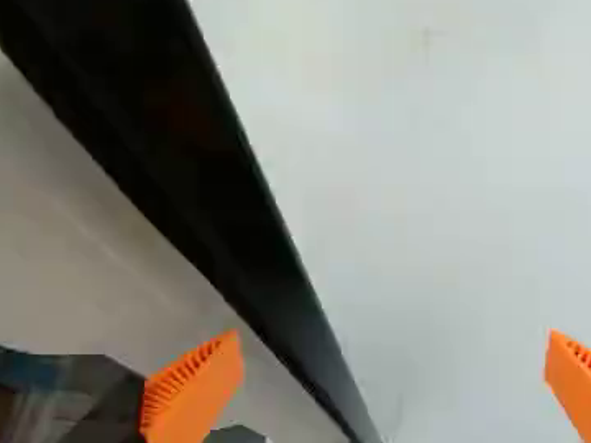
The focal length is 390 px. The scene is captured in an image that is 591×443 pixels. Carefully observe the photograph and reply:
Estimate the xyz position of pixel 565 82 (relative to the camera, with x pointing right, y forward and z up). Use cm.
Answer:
(92.1, 121.2, 49.1)

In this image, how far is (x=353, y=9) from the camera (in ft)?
5.691

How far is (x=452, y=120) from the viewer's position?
118.7cm

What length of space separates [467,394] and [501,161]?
0.676m

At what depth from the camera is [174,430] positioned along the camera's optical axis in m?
0.138

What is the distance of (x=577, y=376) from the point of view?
12.8cm

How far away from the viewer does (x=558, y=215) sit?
89.0 centimetres

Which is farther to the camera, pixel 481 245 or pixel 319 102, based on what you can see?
pixel 319 102

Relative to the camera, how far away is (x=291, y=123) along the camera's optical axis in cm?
129.9

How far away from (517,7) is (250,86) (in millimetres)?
1173

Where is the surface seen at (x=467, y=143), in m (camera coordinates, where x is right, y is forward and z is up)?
(0.508, 1.114, 0.240)

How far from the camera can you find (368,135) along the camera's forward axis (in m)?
1.203

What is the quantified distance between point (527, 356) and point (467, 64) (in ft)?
3.564

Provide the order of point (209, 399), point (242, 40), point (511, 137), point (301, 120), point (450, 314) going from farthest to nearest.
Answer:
point (242, 40) > point (301, 120) > point (511, 137) > point (450, 314) > point (209, 399)

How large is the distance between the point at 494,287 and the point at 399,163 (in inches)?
18.07

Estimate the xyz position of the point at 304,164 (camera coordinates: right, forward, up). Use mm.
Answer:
(32, 1165, 162)

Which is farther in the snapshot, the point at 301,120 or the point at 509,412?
the point at 301,120

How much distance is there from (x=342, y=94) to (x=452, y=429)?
107.5 cm

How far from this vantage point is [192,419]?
0.489 feet

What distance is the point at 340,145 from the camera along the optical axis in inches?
47.06

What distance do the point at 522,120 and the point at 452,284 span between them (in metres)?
0.661

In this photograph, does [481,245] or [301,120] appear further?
[301,120]

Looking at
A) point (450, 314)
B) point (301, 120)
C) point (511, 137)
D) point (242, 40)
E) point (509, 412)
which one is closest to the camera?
point (509, 412)
